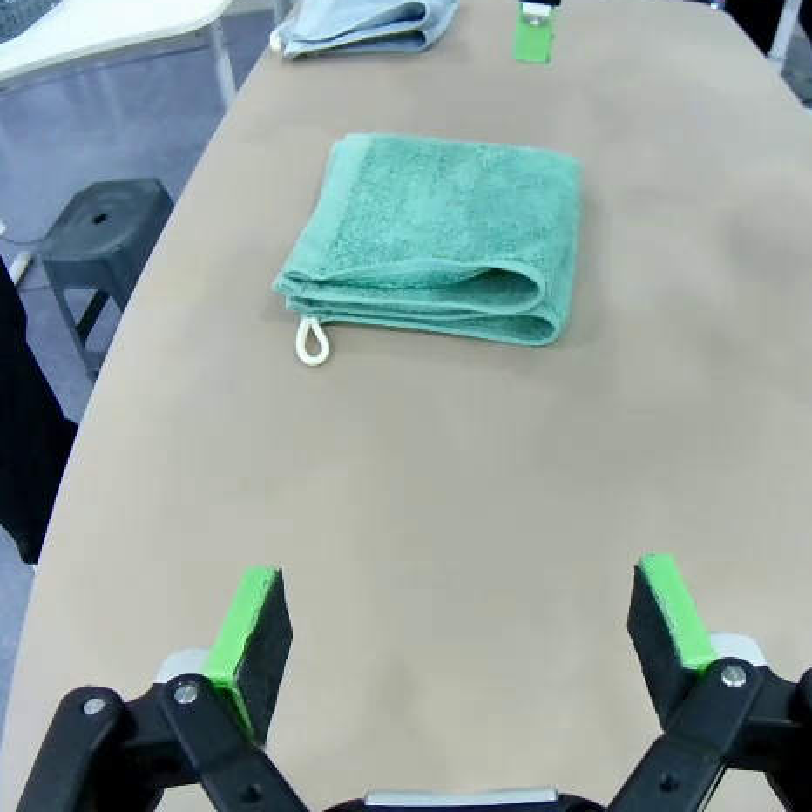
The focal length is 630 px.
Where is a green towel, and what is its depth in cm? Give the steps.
Pixel: (431, 236)
Endpoints: (309, 221), (576, 251)
Size in the image = sqrt((576 - 309)**2 + (251 - 221)**2) = 269 px
Actual size ~ 17.4 cm
Distance from the camera = focal length * actual size / size in the image = 630 * 17.4 / 269 = 40.8 cm
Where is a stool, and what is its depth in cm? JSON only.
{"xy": [98, 246], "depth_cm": 111.7}
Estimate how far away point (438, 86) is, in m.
0.548
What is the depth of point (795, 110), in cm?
55.8
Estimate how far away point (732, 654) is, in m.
0.096
